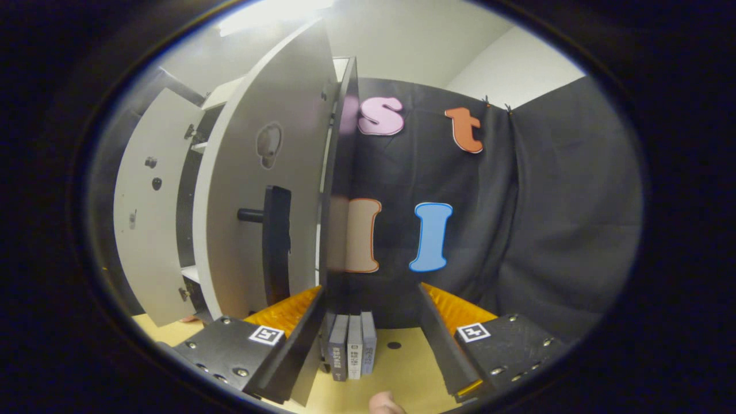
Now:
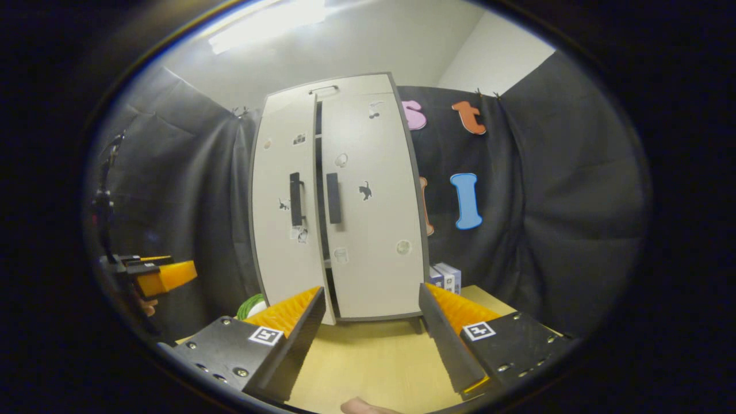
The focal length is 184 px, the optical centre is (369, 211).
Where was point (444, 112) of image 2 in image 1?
[431, 118]
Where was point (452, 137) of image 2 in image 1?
[434, 152]
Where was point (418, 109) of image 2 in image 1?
[398, 109]
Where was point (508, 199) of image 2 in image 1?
[488, 241]
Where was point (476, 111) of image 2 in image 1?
[476, 123]
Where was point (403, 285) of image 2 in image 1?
hidden
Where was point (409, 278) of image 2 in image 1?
hidden
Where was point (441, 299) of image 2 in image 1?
on the gripper
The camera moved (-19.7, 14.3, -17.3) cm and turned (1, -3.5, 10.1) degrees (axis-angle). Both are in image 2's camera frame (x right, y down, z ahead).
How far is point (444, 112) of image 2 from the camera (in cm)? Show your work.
In image 1: (431, 118)
Lens distortion: too large to triangulate
Estimated depth ≈ 86.8 cm
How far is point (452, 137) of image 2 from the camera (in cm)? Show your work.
In image 1: (434, 152)
Lens distortion: too large to triangulate
Estimated depth ≈ 86.2 cm
